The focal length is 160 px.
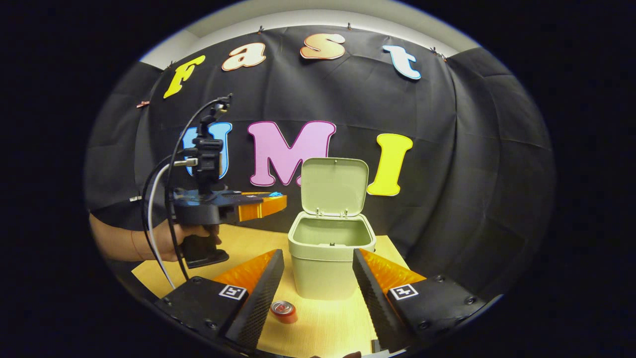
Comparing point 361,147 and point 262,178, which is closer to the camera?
point 361,147

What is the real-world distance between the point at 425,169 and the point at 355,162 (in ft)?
1.35

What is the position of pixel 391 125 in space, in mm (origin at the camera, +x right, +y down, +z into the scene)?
(282, -258, 534)

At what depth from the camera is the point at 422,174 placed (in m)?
0.60

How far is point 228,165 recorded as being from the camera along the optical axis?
60.9 cm

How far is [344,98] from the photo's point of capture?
512 mm

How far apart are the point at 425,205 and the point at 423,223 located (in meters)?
0.11

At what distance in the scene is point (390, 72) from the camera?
458 millimetres

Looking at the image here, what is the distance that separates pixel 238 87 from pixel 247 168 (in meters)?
0.41

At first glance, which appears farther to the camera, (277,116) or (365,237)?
(277,116)

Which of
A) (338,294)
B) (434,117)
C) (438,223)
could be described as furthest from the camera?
(438,223)

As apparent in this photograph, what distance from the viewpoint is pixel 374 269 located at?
10.1 centimetres

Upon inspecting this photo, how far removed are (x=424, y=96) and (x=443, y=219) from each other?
0.64m

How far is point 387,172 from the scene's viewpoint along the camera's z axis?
601 millimetres

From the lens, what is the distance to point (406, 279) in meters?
0.08

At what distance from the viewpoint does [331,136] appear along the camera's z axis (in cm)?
56.1

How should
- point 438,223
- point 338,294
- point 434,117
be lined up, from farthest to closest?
point 438,223 > point 434,117 > point 338,294

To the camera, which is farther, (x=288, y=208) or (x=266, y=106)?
(x=288, y=208)

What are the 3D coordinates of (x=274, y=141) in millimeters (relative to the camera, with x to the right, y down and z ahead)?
(-165, -185, 571)

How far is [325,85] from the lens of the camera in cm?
49.8

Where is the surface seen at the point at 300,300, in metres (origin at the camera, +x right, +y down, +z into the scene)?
(-0.056, 0.409, 0.373)

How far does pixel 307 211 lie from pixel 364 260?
360 mm

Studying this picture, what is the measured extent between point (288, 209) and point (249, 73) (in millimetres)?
717
